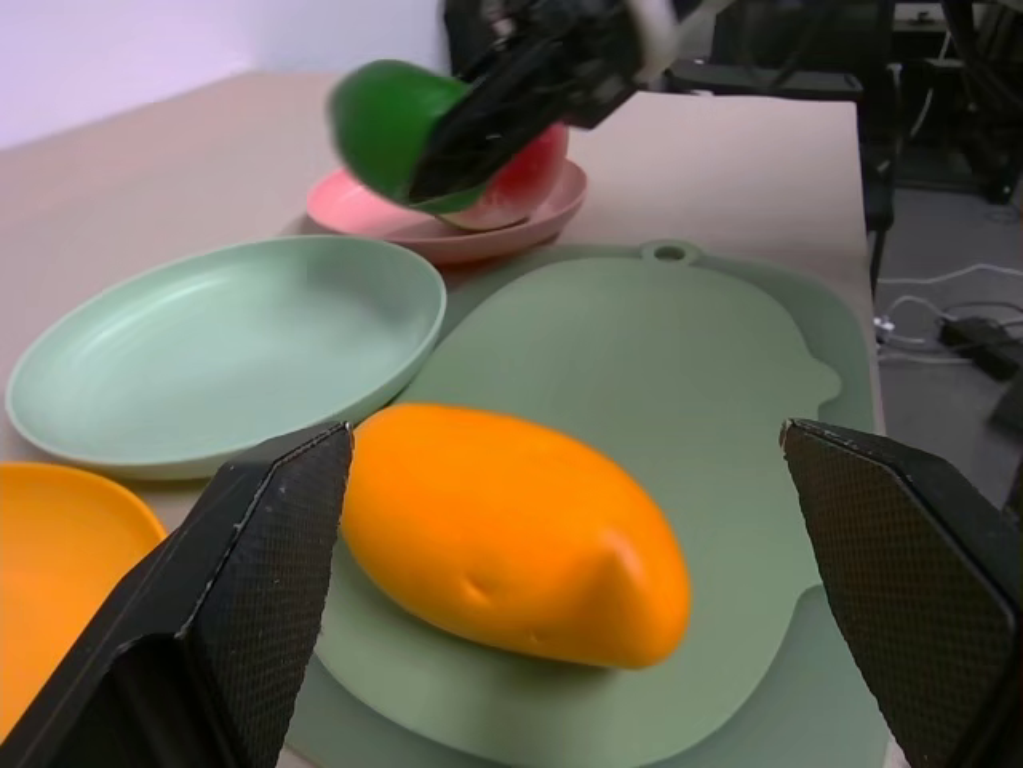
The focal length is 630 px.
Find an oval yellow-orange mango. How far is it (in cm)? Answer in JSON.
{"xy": [496, 527], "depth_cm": 14.7}
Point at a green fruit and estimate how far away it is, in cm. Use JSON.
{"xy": [386, 108], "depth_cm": 24.0}
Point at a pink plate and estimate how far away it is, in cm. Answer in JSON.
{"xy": [342, 207], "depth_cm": 41.9}
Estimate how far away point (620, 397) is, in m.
0.271
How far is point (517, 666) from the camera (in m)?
0.175
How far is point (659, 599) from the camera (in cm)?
13.5
